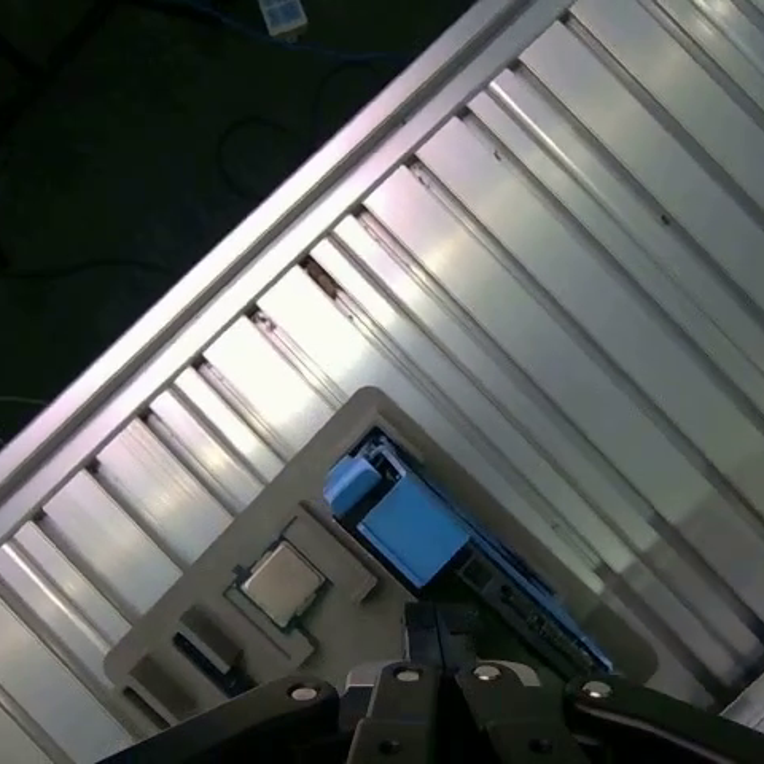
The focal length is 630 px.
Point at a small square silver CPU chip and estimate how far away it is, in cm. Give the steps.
Pixel: (284, 581)
Opposite edges: (261, 607), (304, 560)
Size in pixels = √((304 − 261)² + (607 − 560)²) = 64 px
Real size ≈ 3.1 cm
Depth = focal length × real size / size in pixels = 630 × 3.1 / 64 = 30.5 cm
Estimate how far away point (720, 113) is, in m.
0.352
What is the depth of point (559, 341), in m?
0.347
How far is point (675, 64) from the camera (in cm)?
35.2
